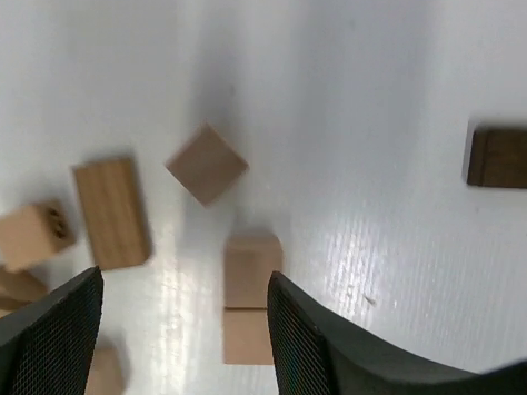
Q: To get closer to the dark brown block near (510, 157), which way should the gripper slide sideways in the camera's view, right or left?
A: right
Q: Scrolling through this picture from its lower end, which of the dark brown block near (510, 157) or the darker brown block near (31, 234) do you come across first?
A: the darker brown block
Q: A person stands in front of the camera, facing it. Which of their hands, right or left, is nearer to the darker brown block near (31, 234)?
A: right
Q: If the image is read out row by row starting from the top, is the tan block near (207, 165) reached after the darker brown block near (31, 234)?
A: no
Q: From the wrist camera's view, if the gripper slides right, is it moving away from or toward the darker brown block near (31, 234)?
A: away from
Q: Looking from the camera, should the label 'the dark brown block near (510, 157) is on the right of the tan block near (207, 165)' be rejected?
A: no
